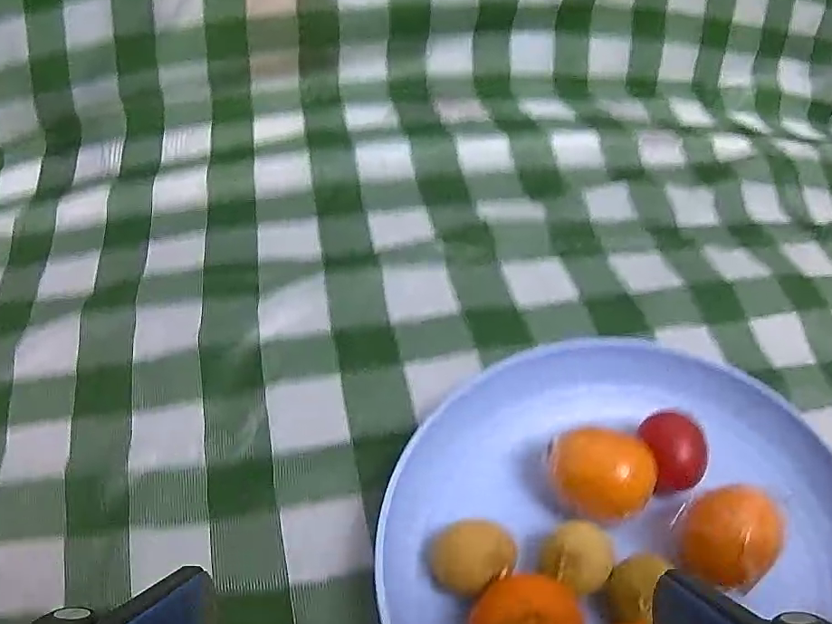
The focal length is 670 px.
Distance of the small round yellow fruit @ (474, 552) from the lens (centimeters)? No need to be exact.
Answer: 22
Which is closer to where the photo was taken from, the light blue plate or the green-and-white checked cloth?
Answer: light blue plate
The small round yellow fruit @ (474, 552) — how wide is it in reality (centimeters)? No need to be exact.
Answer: 3
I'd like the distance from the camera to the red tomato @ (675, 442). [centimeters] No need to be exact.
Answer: 25
